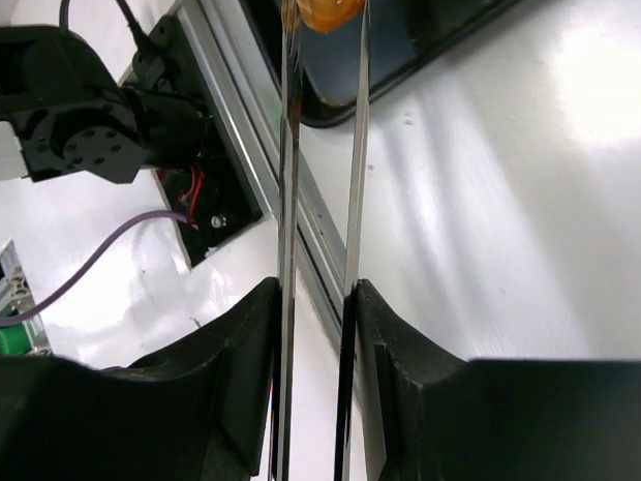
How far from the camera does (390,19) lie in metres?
0.25

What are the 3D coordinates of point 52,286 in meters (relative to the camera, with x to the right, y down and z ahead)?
(-0.381, 0.065, 0.583)

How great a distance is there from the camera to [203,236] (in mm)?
374

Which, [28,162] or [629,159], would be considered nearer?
[629,159]

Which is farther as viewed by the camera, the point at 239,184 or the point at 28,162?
the point at 239,184

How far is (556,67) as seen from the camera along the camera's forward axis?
0.665ft

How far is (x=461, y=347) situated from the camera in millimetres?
257

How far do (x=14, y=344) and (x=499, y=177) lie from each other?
77.0cm

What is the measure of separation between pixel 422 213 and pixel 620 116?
11.4cm

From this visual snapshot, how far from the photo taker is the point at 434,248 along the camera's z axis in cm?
25.7

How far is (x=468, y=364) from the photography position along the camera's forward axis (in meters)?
0.03

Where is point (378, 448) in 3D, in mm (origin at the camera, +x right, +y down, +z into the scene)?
(9, 33, 63)

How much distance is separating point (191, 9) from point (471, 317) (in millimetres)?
329

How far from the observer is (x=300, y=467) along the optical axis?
354 mm

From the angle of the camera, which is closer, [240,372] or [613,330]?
[240,372]

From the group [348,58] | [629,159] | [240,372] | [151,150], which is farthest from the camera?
[151,150]

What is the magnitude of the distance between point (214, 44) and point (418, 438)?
0.36 meters

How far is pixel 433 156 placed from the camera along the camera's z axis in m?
0.25

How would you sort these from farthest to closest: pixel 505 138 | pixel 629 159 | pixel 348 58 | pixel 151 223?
pixel 151 223 → pixel 348 58 → pixel 505 138 → pixel 629 159

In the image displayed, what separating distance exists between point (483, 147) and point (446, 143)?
0.02 m

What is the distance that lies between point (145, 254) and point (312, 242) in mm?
220

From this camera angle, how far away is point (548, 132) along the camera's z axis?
0.21m

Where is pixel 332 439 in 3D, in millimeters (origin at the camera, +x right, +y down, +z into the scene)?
(10, 160, 328)
